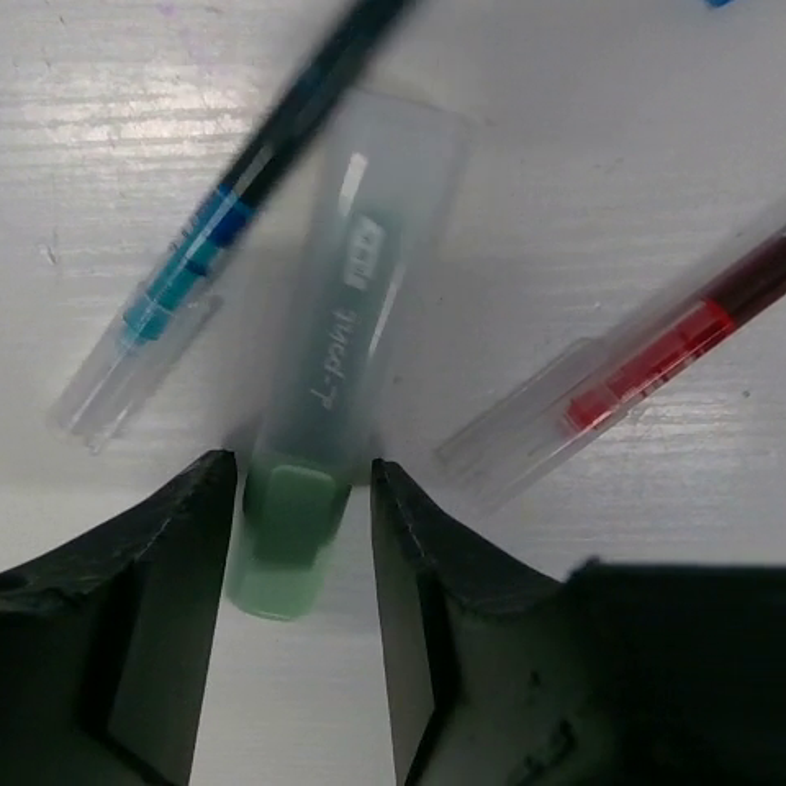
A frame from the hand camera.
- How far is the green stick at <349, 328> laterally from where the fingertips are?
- right 1.1 cm
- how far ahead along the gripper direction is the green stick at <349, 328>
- 1.8 cm
